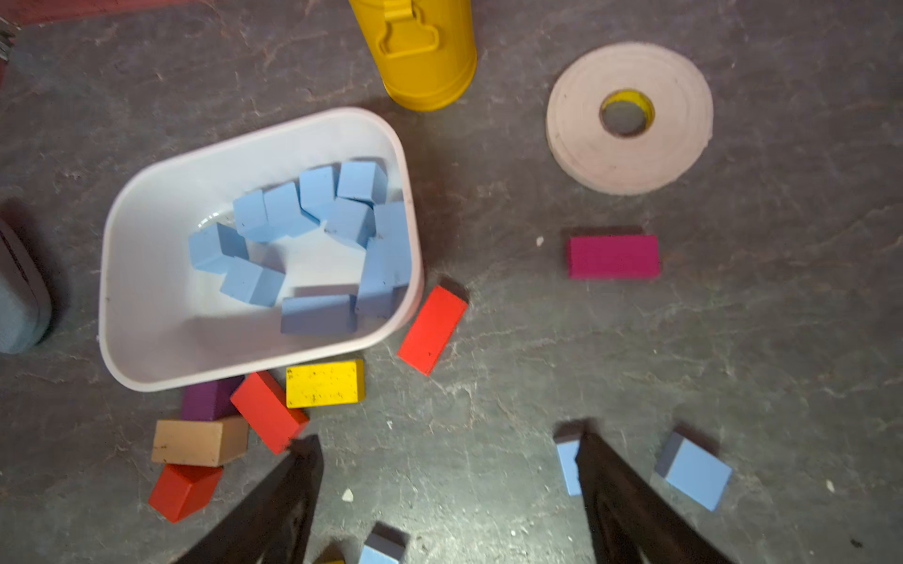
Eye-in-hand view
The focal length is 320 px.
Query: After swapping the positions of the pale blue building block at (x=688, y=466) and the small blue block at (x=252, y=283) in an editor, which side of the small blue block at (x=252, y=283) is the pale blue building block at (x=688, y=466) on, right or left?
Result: left
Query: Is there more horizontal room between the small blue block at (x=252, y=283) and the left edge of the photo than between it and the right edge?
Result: no
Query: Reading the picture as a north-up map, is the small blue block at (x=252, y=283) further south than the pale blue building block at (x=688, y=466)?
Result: no
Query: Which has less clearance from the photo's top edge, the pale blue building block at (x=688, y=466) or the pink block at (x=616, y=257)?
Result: the pink block
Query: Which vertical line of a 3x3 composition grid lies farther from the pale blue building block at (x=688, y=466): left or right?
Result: left
